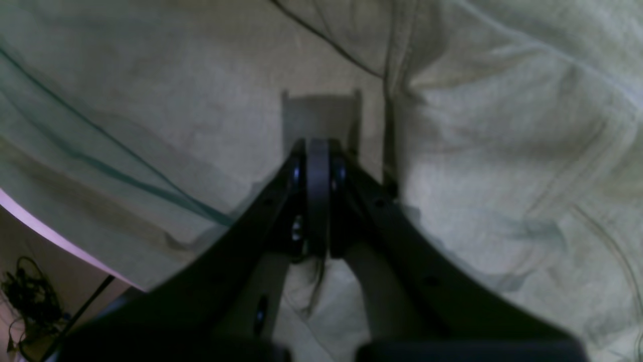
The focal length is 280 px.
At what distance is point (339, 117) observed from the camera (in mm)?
119

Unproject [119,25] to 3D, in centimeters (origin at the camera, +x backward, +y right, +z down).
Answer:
(-12.2, -9.1, -7.0)

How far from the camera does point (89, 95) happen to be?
0.137m

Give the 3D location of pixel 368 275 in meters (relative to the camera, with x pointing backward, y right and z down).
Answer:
(-0.078, 0.013, 0.027)

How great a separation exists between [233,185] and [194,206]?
0.090 feet

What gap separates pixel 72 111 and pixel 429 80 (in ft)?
0.572

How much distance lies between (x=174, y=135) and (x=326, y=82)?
8.0 cm

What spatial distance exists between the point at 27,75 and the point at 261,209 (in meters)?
0.160

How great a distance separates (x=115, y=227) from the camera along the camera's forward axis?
0.162 meters

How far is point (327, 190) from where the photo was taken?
9.1 centimetres

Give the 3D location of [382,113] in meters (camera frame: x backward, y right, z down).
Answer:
(-0.116, 0.025, -0.028)

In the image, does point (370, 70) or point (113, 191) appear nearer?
point (370, 70)

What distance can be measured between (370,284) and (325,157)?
42mm

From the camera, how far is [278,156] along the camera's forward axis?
13.0cm

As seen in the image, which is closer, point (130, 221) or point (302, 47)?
point (302, 47)

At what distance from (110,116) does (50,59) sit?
39 millimetres

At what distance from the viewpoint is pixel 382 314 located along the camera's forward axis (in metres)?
0.072

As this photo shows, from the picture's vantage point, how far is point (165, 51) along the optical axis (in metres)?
0.123

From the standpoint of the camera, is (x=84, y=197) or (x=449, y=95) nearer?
(x=449, y=95)

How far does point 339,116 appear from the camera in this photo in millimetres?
119

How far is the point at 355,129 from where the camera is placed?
0.392 ft
